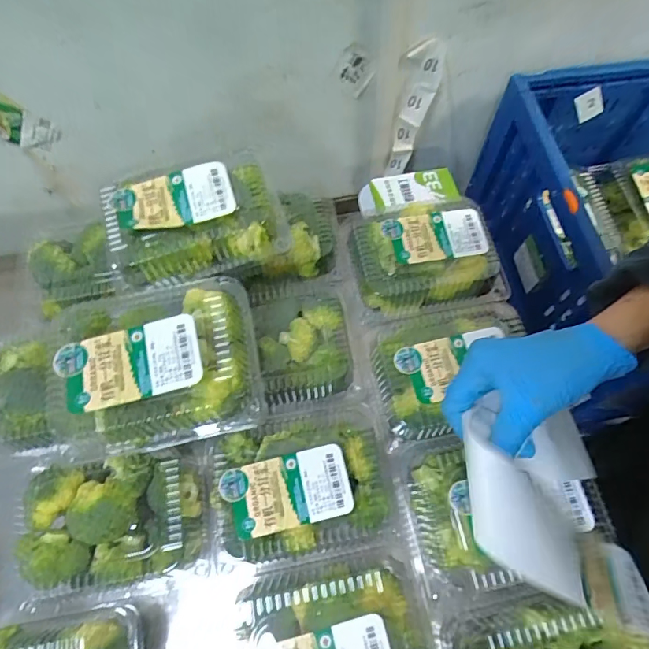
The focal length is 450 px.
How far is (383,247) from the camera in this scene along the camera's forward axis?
50.8cm

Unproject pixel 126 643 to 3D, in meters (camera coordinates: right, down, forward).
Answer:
(-0.171, 0.276, 0.388)

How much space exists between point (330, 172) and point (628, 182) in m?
0.445

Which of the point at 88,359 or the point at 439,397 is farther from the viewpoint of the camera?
the point at 439,397

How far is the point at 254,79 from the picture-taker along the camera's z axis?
59.1cm

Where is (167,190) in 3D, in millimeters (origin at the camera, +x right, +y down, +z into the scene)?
(-146, -124, 417)

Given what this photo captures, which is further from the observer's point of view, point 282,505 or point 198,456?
point 198,456

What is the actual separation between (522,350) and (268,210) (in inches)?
10.21

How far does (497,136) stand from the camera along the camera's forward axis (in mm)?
608

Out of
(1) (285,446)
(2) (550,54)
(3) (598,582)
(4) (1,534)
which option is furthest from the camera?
(2) (550,54)

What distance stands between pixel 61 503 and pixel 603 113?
815 mm

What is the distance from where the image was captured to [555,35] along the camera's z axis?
57.6 centimetres

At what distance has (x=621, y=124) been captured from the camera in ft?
2.149

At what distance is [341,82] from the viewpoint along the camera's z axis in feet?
1.885

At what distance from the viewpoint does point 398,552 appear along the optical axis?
414mm

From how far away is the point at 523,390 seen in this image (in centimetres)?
32.4

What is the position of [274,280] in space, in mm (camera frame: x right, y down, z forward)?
(-60, -52, 539)

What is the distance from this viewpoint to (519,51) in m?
0.589

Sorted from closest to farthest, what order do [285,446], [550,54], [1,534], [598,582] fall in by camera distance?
[598,582], [285,446], [1,534], [550,54]

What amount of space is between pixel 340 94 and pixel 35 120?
39.1 cm

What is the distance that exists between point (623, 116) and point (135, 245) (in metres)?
0.680

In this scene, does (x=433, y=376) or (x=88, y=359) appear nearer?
(x=88, y=359)

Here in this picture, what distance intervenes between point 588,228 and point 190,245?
0.405 metres
